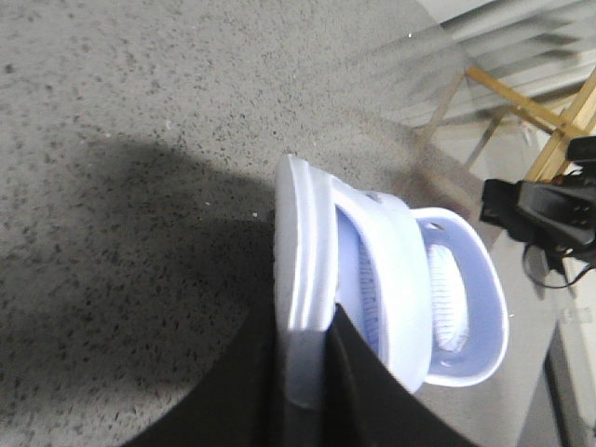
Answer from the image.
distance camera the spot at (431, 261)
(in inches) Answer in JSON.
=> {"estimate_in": 9.4}
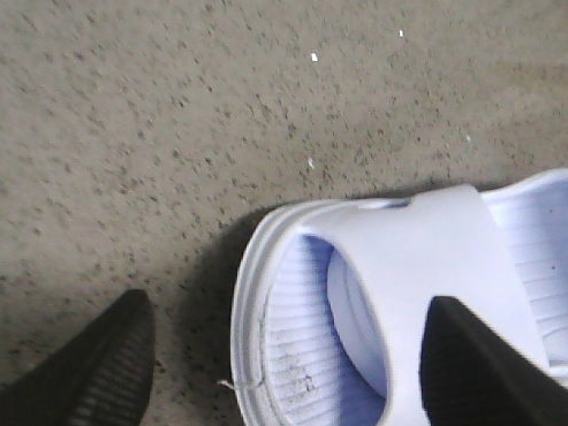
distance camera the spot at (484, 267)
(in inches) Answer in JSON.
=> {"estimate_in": 8.9}
